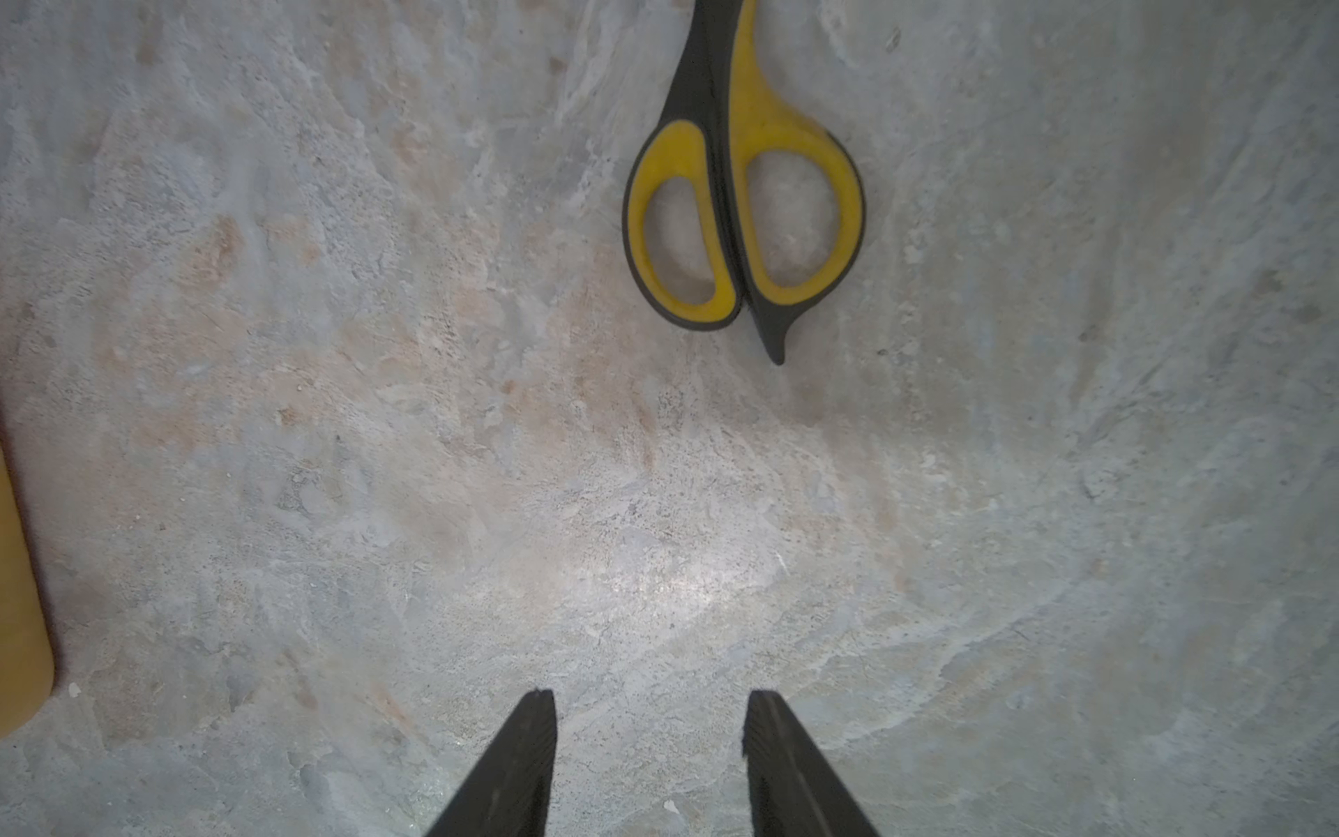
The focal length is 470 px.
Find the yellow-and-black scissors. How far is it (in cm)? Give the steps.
Pixel: (727, 120)
Opposite edges: (649, 137), (864, 218)
Size in the image = √((864 − 649)² + (218 − 137)²) = 230 px
Physical size ≈ 6.5 cm
Distance from the camera = focal length × physical size / size in the image = 470 × 6.5 / 230 = 13.3 cm
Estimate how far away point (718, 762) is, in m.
0.187
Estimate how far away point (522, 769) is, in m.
0.071
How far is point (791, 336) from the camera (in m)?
0.149
